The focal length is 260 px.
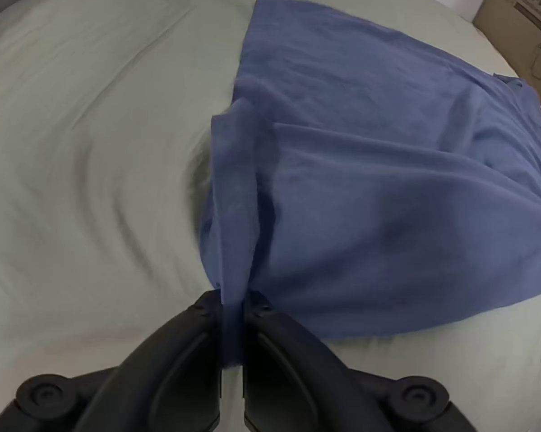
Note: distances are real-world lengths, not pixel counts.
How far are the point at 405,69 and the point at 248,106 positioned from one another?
0.672 feet

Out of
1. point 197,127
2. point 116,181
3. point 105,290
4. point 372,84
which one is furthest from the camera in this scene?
point 372,84

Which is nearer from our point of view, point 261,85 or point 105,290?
point 105,290

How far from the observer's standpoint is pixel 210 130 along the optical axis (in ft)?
0.51

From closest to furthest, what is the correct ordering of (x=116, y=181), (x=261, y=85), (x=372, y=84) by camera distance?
(x=116, y=181) < (x=261, y=85) < (x=372, y=84)

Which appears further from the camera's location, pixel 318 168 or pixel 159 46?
pixel 159 46

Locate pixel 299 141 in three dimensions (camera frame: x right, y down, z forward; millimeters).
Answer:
(19, -47, 160)

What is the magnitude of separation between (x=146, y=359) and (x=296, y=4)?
378mm

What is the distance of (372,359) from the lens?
124 millimetres

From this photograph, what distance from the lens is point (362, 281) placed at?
0.14 meters

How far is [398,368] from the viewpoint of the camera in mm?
126

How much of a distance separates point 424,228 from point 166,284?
0.16 meters

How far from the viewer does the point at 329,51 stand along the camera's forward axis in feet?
0.72

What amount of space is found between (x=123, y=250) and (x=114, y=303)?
1.09 inches

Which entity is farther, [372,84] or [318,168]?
[372,84]

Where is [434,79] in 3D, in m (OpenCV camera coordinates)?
(0.204, -0.154, 0.240)

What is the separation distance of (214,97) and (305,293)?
0.14 metres

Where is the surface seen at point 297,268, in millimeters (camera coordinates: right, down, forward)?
(14, 27, 131)

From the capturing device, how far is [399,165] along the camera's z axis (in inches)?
6.61

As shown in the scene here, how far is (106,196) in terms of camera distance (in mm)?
124

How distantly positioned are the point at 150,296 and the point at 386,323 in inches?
5.04

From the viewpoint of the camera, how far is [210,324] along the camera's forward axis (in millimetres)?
83

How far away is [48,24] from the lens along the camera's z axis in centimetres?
18.7
